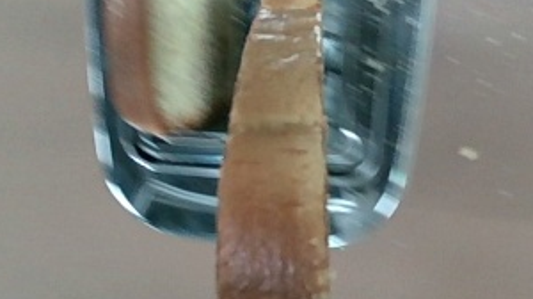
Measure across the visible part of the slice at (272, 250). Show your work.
Physical span ≈ 1.8 cm
Edges: (217, 250), (327, 250)
Span in pixels = 327 − 217 = 110 px
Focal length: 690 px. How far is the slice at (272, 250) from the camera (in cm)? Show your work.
Depth = focal length × physical span / span in pixels = 690 × 1.8 / 110 = 11.3 cm
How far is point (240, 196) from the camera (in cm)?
11.7
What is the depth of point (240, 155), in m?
0.122
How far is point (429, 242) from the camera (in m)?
0.537
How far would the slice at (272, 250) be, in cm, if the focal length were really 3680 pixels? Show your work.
Depth = focal length × physical span / span in pixels = 3680 × 1.8 / 110 = 60.2 cm
